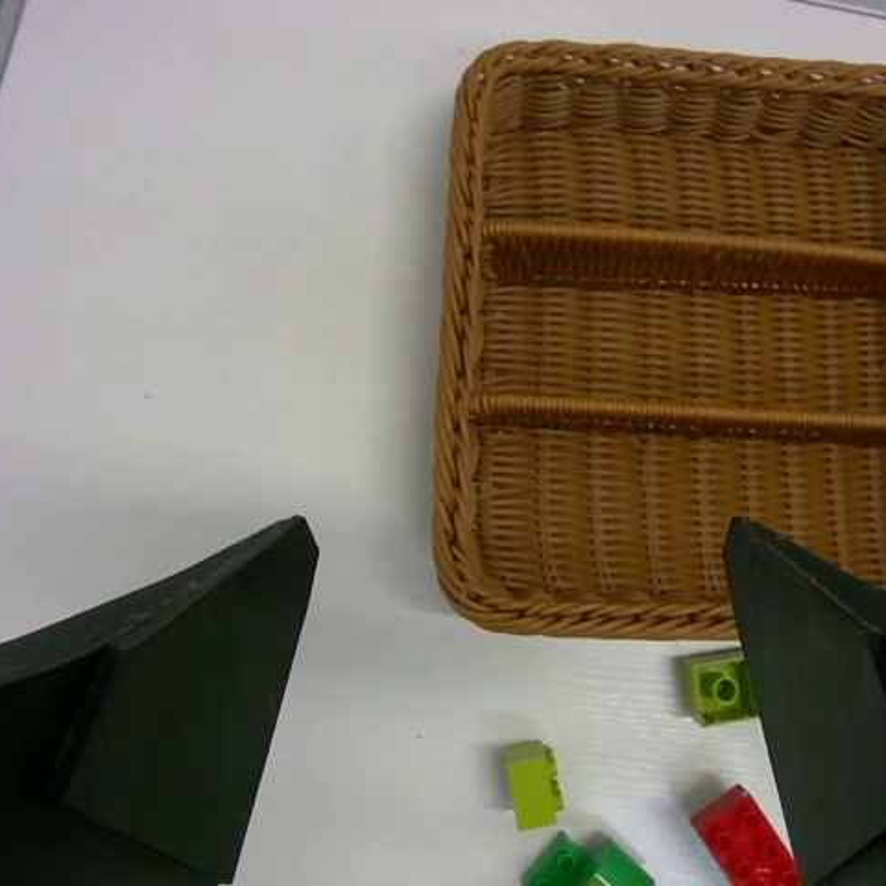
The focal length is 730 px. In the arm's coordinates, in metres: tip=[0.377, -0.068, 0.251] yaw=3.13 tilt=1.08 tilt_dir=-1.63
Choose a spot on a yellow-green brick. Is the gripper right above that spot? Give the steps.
Yellow-green brick: pixel (532, 774)
Spot straight below the gripper: (496, 569)
Offset right in the picture ≈ 0.018 m
Offset up in the picture ≈ -0.097 m
Picture right, in the arm's axes = (cos(yaw), sin(yaw)) = (cos(3.13), sin(3.13)) = (-1.000, 0.012)
Picture up, in the arm's axes = (-sin(yaw), cos(yaw)) = (-0.012, -1.000)
Move = offset right * picture right + offset up * picture up = 0.018 * (-1.000, 0.012) + (-0.097) * (-0.012, -1.000) = (-0.017, 0.097) m
Target = tip + move = (0.377, -0.068) + (-0.017, 0.097) = (0.360, 0.029) m
Length of the move = sqrt((-0.017)^2 + 0.097^2) = 0.098 m
Lined up (within 0.02 m)? 0.098 >= 0.02, so no
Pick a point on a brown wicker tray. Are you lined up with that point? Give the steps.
Brown wicker tray: pixel (814, 299)
Spot straight below the gripper: (496, 569)
Offset right in the picture ≈ 0.181 m
Offset up in the picture ≈ 0.152 m
Picture right, in the arm's axes = (cos(yaw), sin(yaw)) = (cos(3.13), sin(3.13)) = (-1.000, 0.012)
Picture up, in the arm's axes = (-sin(yaw), cos(yaw)) = (-0.012, -1.000)
Move = offset right * picture right + offset up * picture up = 0.181 * (-1.000, 0.012) + 0.152 * (-0.012, -1.000) = (-0.183, -0.150) m
Target = tip + move = (0.377, -0.068) + (-0.183, -0.150) = (0.194, -0.218) m
Length of the move = sqrt((-0.183)^2 + (-0.150)^2) = 0.237 m
Lined up (within 0.02 m)? 0.237 >= 0.02, so no
